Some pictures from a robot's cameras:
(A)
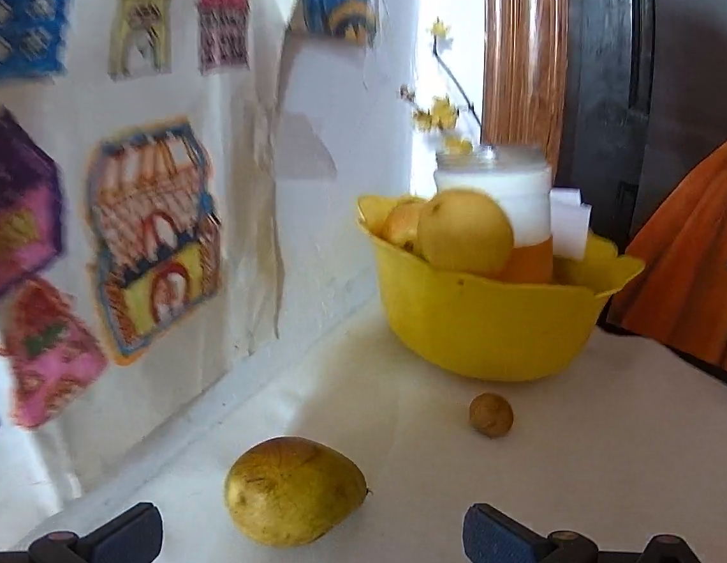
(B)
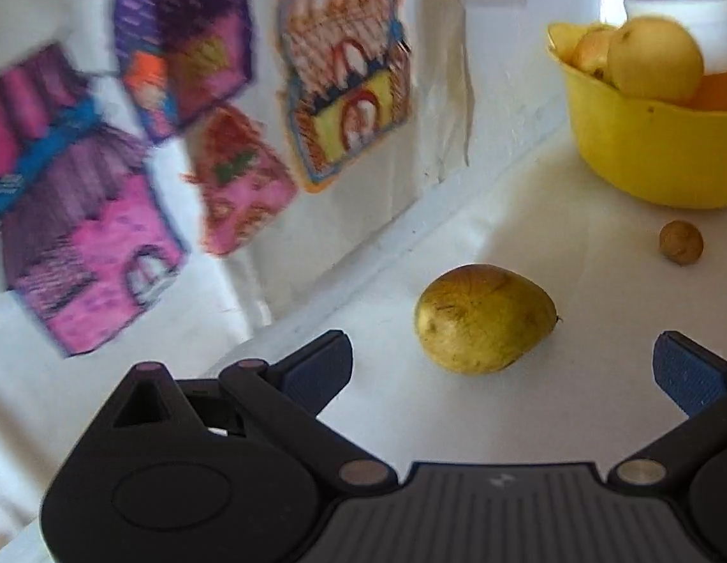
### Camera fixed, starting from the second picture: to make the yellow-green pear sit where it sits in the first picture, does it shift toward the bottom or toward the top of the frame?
toward the bottom

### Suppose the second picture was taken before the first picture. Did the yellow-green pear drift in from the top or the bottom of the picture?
the top

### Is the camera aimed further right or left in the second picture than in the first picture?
left

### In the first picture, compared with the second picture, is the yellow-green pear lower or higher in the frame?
lower

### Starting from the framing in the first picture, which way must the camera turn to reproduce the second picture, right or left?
left

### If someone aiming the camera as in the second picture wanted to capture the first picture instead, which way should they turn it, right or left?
right

